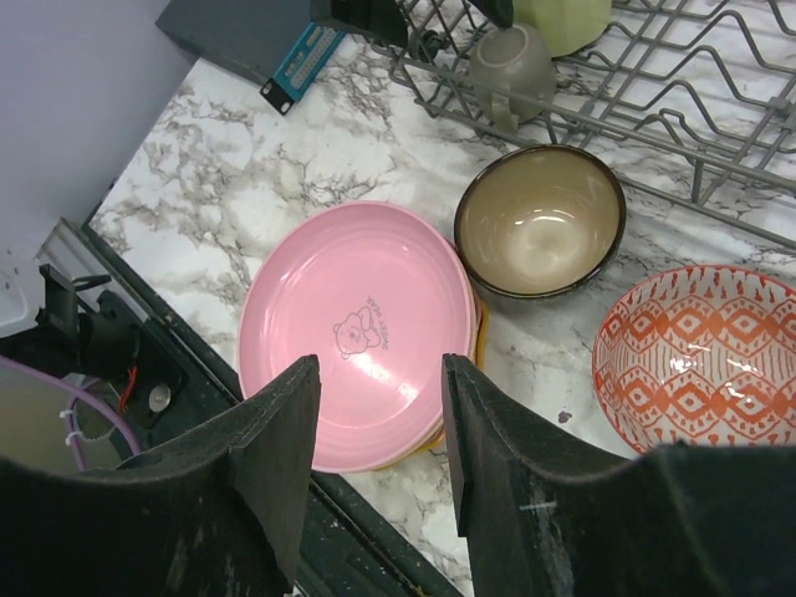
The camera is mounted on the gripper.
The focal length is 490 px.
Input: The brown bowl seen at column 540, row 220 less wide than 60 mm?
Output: nope
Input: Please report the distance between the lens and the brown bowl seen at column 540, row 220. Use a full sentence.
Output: The distance between the camera and the brown bowl seen at column 540, row 220 comes out to 372 mm.
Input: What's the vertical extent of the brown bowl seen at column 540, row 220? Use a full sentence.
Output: In this pose, the height of the brown bowl seen at column 540, row 220 is 57 mm.
